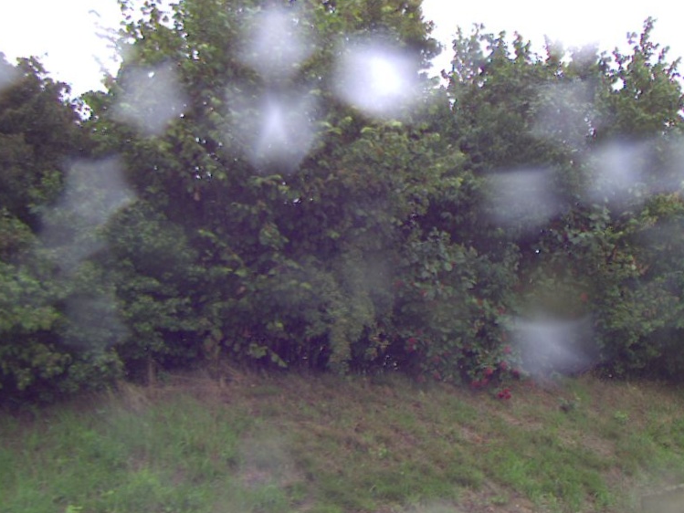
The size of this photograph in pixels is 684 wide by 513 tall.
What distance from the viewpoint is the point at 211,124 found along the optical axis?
8.93 metres

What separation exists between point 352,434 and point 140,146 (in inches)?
133

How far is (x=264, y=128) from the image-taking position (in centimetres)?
916

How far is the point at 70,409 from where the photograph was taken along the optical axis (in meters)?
7.96

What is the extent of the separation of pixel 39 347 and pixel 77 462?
102 cm

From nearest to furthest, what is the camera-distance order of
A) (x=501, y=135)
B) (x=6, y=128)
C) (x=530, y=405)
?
(x=6, y=128), (x=530, y=405), (x=501, y=135)

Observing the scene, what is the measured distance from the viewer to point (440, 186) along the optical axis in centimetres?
1045

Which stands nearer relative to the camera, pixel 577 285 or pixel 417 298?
pixel 417 298

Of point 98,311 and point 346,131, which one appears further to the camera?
point 346,131

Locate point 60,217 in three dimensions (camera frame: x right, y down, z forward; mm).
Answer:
(-2760, -365, 8715)

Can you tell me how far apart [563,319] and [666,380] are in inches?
69.1

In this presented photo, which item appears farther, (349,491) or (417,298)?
(417,298)

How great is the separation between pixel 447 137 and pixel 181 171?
3.46 meters

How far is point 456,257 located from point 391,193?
1.52m

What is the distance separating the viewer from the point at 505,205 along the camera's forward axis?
423 inches

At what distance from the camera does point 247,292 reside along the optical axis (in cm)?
903

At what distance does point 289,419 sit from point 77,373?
6.67ft

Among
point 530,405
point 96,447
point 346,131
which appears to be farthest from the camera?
point 530,405

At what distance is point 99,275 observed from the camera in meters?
8.21

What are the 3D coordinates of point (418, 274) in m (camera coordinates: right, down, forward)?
(0.82, 0.19, 9.92)

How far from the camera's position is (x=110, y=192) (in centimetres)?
930

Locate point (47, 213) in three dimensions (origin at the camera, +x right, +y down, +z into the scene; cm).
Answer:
(-286, -40, 862)

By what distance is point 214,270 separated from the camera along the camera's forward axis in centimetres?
910
